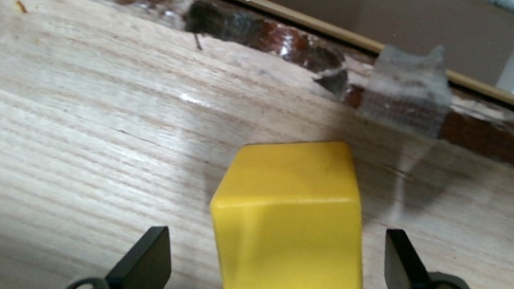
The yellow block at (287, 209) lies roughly 2 inches from the fingertips.
